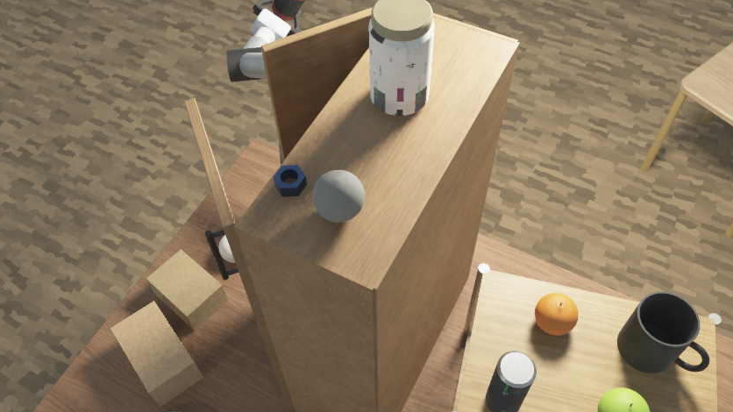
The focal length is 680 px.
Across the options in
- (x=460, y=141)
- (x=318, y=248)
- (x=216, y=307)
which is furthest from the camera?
(x=216, y=307)

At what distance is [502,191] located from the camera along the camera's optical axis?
258.0 centimetres

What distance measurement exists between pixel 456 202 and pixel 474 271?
54.2cm

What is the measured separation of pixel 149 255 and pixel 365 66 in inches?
70.36

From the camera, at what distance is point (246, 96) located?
2888 mm

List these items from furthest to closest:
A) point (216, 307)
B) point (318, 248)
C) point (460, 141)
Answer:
point (216, 307) → point (460, 141) → point (318, 248)

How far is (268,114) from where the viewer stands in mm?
2828

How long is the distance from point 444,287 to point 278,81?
1.499 feet

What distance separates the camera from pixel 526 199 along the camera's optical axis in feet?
8.389

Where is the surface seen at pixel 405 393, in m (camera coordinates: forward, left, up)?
(1.228, -0.071, -0.339)

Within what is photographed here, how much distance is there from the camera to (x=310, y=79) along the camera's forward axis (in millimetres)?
983

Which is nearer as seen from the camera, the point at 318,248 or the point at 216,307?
the point at 318,248

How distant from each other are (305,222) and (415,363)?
1.760 feet

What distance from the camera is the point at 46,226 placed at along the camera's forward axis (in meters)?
2.528

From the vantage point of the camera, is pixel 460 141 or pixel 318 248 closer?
pixel 318 248

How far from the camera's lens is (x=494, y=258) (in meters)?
1.463

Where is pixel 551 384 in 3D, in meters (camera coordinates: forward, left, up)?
(1.041, -0.283, -0.273)

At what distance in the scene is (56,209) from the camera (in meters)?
2.573

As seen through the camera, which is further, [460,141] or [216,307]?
[216,307]

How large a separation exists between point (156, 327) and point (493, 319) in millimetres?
641

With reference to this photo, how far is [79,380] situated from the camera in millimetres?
1324

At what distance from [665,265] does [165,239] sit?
1792 millimetres

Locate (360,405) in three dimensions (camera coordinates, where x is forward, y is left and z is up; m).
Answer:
(1.033, 0.009, -0.304)
